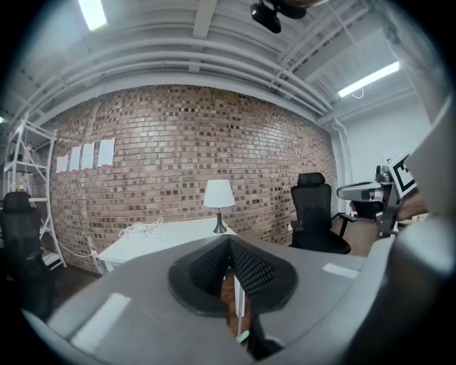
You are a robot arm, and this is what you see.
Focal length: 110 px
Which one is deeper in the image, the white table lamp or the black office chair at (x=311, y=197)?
black office chair
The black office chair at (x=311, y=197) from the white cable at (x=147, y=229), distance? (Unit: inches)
66.9
